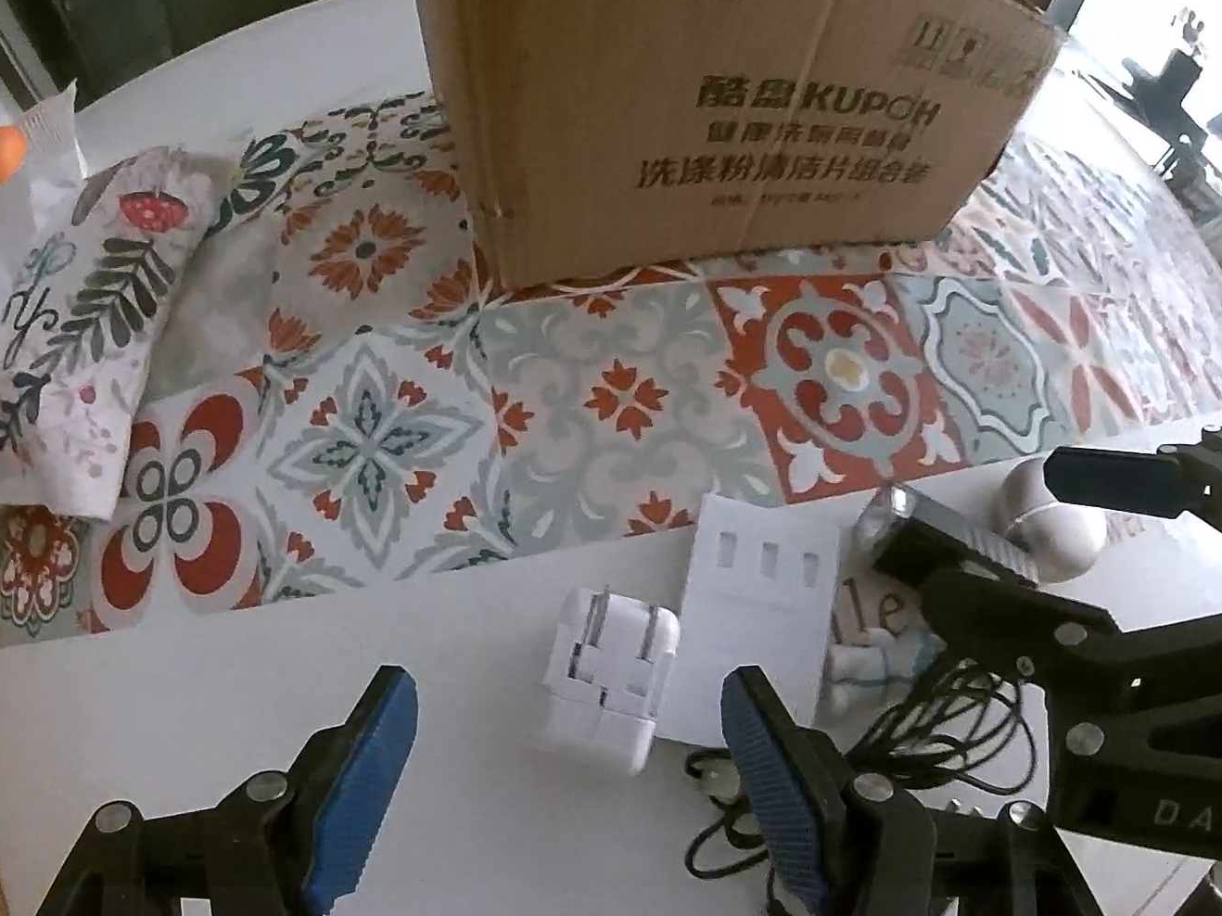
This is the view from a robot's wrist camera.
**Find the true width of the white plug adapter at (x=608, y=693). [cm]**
Around 2.8 cm, I'd say.

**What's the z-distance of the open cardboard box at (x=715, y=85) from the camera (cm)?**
12.4 cm from the camera.

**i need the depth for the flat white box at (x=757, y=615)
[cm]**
Close to 16.0 cm.

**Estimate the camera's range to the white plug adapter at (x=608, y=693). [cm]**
Close to 12.7 cm.

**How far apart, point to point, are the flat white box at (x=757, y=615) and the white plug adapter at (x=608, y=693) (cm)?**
Looks like 5.8 cm.

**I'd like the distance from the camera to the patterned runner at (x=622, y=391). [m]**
Its depth is about 0.198 m.

